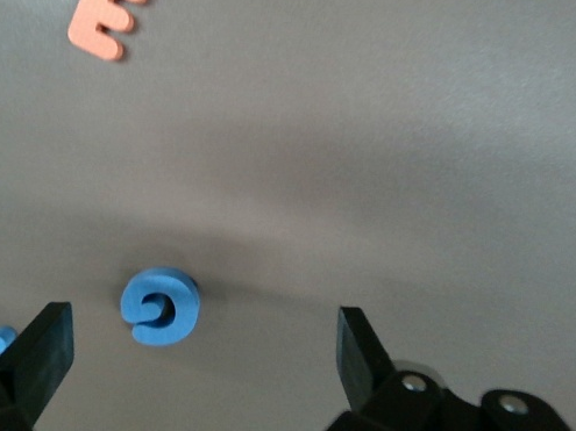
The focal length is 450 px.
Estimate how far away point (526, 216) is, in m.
0.185
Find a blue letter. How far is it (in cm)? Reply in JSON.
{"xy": [158, 303], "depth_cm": 18.8}
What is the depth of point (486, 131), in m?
0.179
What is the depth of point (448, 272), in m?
0.189
